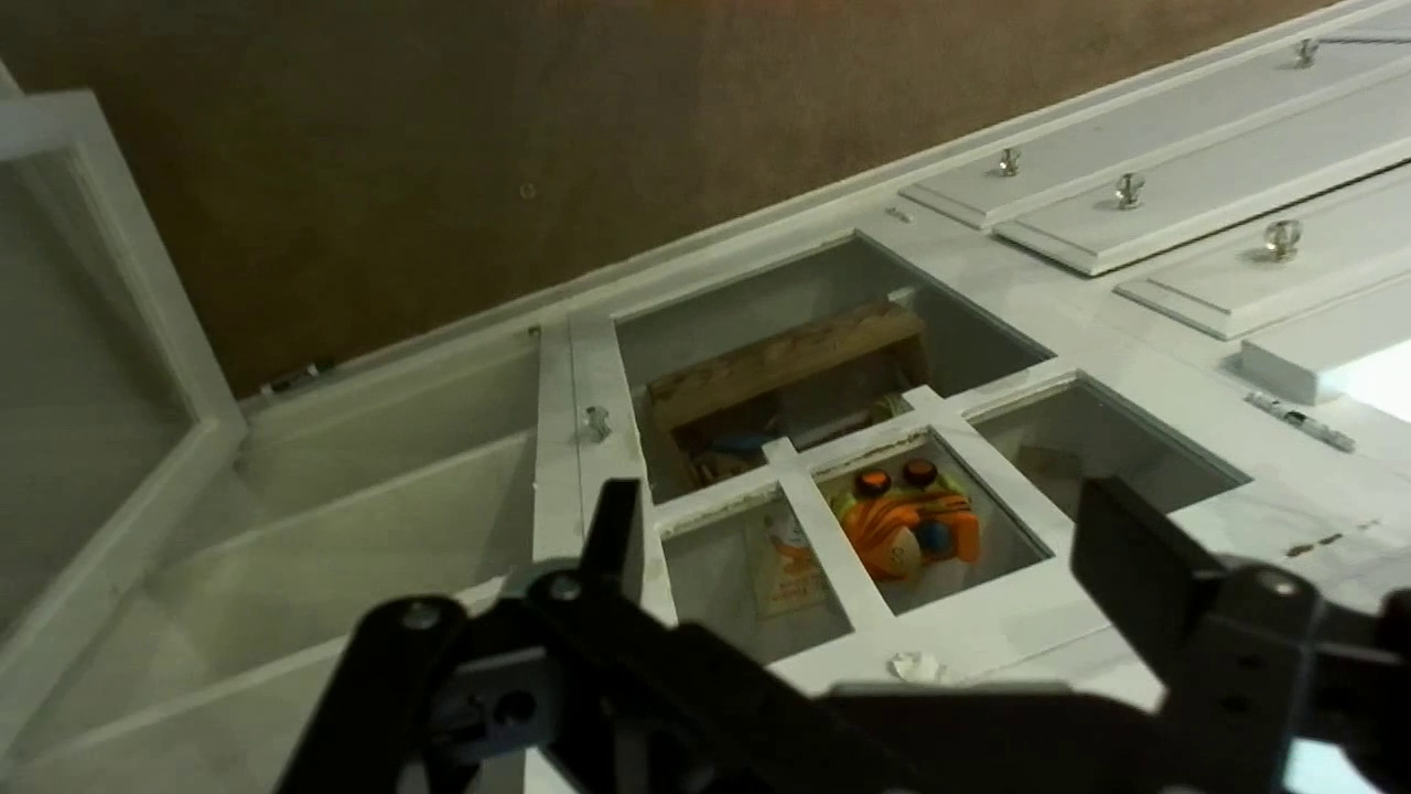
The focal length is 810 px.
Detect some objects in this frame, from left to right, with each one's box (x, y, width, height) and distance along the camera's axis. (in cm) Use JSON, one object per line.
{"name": "white glass-door cabinet", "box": [0, 0, 1411, 794], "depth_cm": 85.5}
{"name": "wooden box", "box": [648, 300, 281, 187], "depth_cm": 83.1}
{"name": "small cardboard box", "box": [747, 516, 81, 103], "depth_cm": 59.8}
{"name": "orange toy", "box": [833, 459, 147, 122], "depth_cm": 63.5}
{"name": "white drawer", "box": [904, 45, 507, 183], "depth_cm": 102.8}
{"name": "white drawer", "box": [995, 75, 416, 200], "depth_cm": 81.5}
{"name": "white drawer", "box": [1117, 168, 294, 172], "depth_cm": 66.9}
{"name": "white drawer", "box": [1240, 279, 171, 125], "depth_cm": 53.1}

